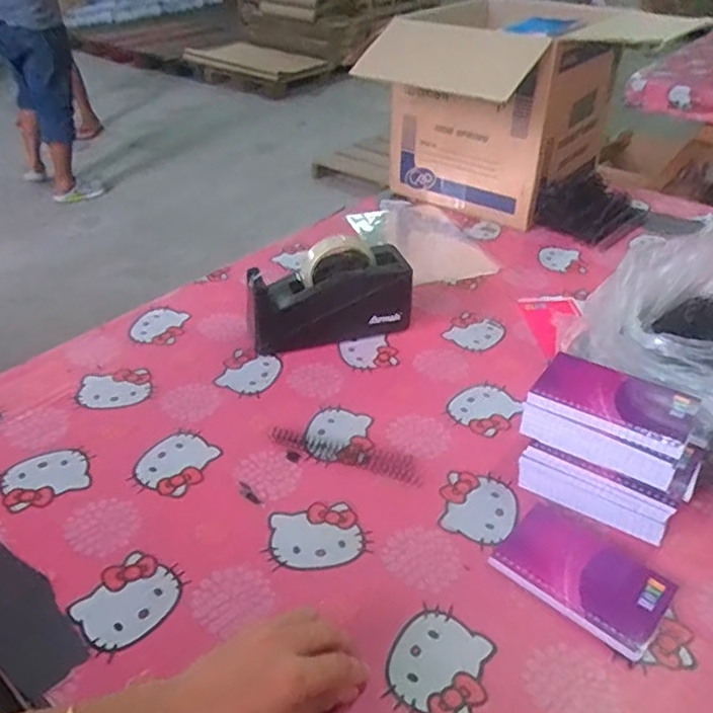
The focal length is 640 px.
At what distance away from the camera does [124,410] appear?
71.8 cm

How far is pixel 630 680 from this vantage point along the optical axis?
468 millimetres

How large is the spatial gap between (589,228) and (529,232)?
101 millimetres

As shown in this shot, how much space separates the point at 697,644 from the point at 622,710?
9.0cm

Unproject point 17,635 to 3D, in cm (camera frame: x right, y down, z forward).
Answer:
(-26.5, 21.8, 49.8)

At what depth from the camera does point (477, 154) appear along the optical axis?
1090 mm

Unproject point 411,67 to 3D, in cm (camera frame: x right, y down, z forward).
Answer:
(9.4, -49.2, 108.5)

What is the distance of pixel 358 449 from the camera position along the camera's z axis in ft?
2.162

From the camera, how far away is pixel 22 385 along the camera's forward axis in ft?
2.401

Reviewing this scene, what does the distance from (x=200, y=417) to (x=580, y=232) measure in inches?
28.91

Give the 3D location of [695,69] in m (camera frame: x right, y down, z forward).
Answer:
(1.210, -1.026, 2.276)

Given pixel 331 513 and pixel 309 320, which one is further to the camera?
pixel 309 320

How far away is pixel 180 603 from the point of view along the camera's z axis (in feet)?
1.699

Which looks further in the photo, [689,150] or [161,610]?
[689,150]

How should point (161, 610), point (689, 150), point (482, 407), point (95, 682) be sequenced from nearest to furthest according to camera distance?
point (95, 682), point (161, 610), point (482, 407), point (689, 150)

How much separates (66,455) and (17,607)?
0.172 m

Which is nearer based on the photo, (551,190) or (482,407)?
(482,407)

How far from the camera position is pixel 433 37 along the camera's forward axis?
104.3 cm

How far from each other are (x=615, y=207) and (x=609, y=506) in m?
0.726

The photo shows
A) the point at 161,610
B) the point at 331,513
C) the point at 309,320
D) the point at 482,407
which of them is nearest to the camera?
the point at 161,610

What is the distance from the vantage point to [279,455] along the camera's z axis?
2.150ft

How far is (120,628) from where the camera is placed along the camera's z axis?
50.0 cm

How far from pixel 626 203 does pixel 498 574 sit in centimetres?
84.4
